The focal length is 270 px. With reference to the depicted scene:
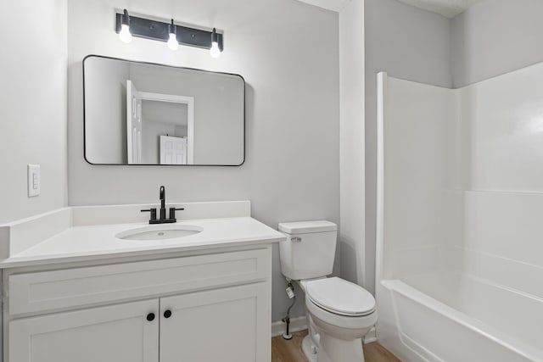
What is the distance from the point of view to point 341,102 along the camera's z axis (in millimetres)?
2082

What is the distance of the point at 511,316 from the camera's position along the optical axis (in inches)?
64.4

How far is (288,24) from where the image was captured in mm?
1938

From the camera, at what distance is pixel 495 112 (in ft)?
6.19

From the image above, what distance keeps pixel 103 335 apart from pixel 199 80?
1.40 m

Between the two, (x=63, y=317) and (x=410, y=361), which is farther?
(x=410, y=361)

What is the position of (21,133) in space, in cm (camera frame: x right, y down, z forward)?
(-96, -18, 104)

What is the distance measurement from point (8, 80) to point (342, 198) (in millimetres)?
1922

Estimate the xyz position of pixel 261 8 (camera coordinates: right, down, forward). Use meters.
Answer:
(-0.07, -1.19, 1.87)

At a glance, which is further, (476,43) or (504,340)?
(476,43)

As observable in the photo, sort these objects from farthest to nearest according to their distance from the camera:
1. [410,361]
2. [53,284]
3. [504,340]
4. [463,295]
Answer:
[463,295] → [410,361] → [504,340] → [53,284]

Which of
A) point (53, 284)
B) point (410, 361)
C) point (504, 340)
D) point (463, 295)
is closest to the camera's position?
point (53, 284)

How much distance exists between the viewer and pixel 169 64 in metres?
1.65

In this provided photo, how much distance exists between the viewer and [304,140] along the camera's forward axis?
199 centimetres

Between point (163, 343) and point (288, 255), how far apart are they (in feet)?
2.91

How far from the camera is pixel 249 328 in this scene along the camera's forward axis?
1.23 meters

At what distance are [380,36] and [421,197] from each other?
1193 mm

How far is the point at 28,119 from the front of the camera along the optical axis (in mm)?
1089

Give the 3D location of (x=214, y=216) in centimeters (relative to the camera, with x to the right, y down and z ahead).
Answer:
(-36, 22, 171)

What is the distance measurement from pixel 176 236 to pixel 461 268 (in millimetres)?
2045

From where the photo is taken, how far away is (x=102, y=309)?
3.31ft

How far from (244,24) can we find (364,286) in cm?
196

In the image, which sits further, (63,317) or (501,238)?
(501,238)
